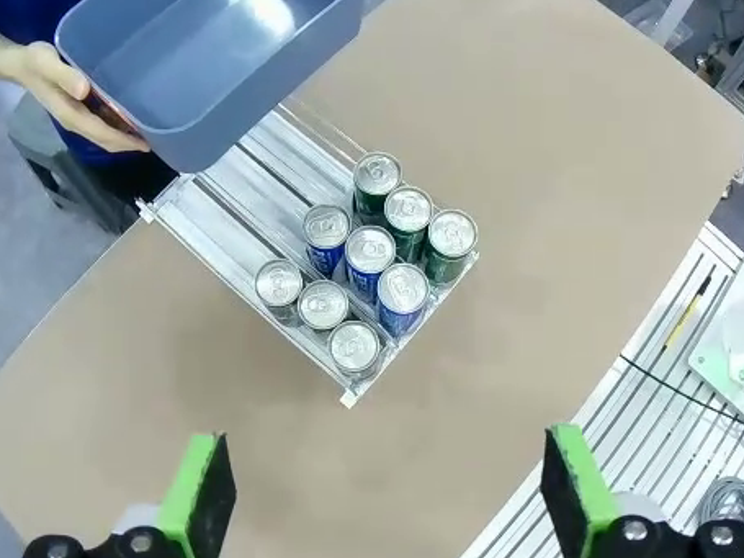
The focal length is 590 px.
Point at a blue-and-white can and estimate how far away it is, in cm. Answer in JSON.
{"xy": [403, 283], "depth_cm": 58.5}
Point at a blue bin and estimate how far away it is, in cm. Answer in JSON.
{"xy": [216, 23], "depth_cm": 58.6}
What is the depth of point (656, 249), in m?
0.76
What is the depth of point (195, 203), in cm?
75.3
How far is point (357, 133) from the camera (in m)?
0.80
